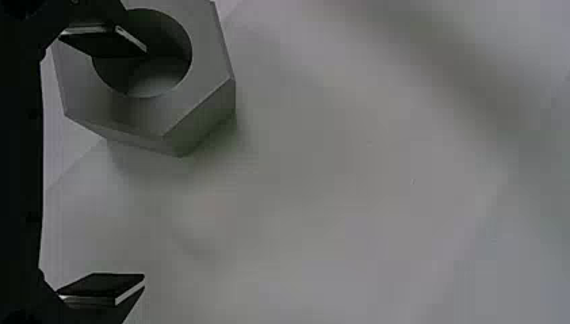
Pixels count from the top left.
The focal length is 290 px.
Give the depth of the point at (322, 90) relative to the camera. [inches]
8.8 inches.
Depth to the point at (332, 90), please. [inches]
8.9 inches.
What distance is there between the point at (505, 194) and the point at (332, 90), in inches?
6.1 inches.
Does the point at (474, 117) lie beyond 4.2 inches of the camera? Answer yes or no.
Yes.
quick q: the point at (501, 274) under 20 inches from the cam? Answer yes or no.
Yes.
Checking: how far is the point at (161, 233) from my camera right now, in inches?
7.4 inches.
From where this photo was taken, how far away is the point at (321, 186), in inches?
8.2 inches.
